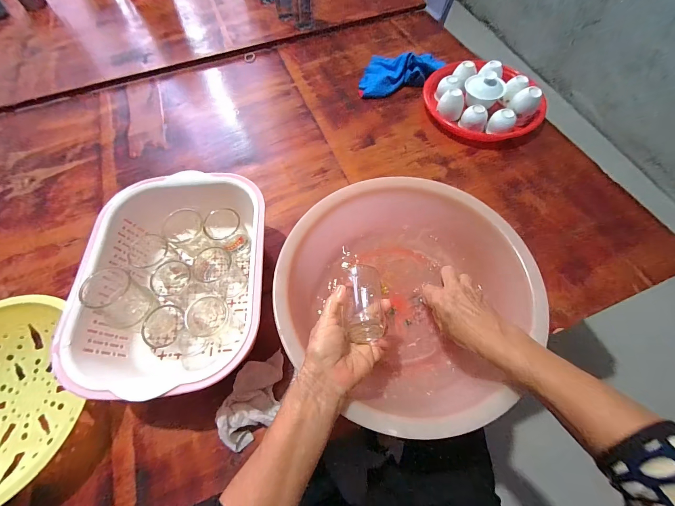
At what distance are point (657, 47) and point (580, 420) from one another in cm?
149.2

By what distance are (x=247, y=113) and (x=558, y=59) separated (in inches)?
63.66

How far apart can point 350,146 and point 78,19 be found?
3.700 ft

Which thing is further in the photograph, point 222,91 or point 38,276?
point 222,91

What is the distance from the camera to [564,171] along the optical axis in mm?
570

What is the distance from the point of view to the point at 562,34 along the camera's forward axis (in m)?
1.381

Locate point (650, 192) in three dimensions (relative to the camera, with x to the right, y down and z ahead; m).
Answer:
(1.277, -0.246, 1.197)

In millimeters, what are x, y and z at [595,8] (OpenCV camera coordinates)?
(1069, -1015, 1215)

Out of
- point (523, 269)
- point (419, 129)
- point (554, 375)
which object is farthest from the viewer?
point (419, 129)

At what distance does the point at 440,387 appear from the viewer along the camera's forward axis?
38.1 cm

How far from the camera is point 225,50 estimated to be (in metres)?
0.806

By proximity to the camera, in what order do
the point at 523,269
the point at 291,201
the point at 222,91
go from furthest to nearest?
the point at 222,91, the point at 291,201, the point at 523,269

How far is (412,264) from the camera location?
0.485m

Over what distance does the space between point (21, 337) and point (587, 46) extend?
2044 millimetres

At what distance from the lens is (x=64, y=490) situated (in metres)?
0.372

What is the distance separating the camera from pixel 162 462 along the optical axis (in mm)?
376

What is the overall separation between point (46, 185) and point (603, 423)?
36.62 inches

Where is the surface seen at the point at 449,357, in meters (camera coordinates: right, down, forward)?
(0.157, 0.147, 0.412)

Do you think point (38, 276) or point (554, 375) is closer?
point (554, 375)

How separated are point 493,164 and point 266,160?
0.461 m

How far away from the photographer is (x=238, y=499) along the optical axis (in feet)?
0.824

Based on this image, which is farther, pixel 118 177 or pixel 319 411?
pixel 118 177

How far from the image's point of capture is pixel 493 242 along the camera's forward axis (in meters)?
0.414
